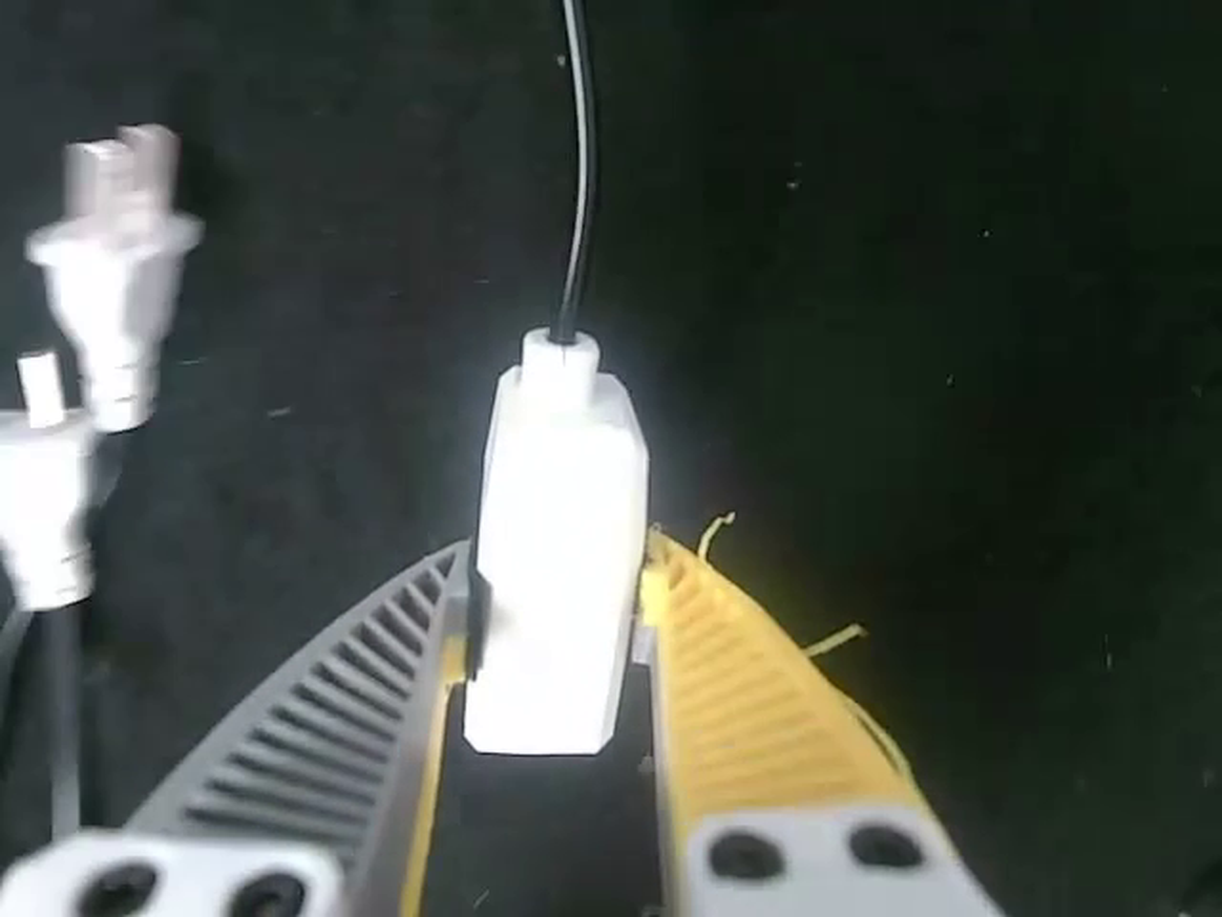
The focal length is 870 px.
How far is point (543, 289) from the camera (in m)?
0.161
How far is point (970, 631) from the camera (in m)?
0.187
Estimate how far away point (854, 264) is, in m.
0.160
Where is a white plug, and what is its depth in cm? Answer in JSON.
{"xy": [111, 256], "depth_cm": 14.9}
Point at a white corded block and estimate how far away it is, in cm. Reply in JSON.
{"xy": [566, 459], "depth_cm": 11.6}
